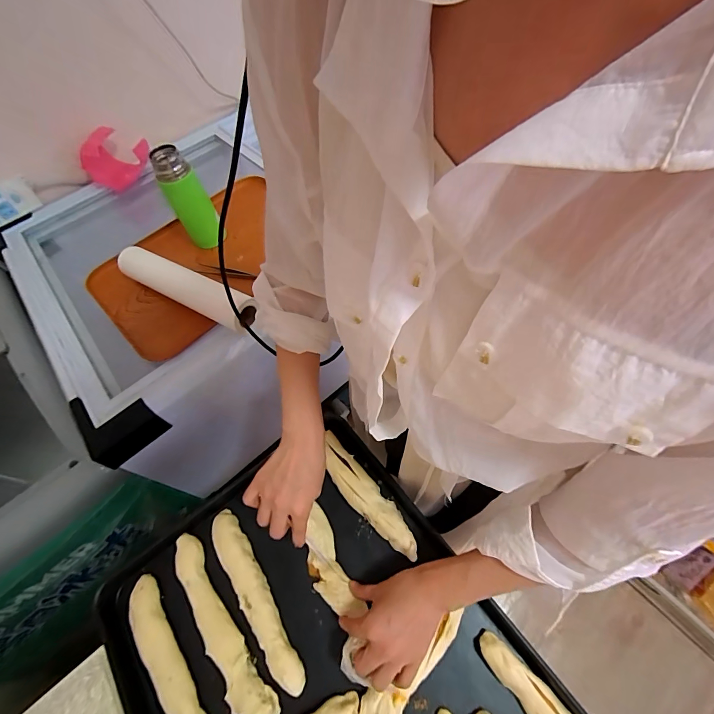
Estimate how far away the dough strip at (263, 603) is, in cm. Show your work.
Edges: (217, 515), (299, 696)
Physical span ≈ 25.4 cm
Span in pixels = sqrt((299 - 217)^2 + (696 - 515)^2) = 199 px
Focal length ≈ 360 px
Depth = focal length * physical span / span in pixels = 360 * 25.4 / 199 = 45.9 cm
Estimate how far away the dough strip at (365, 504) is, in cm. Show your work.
Edges: (325, 451), (417, 555)
Physical span ≈ 19.3 cm
Span in pixels = sqrt((417 - 325)^2 + (555 - 451)^2) = 139 px
Depth = focal length * physical span / span in pixels = 360 * 19.3 / 139 = 50.0 cm
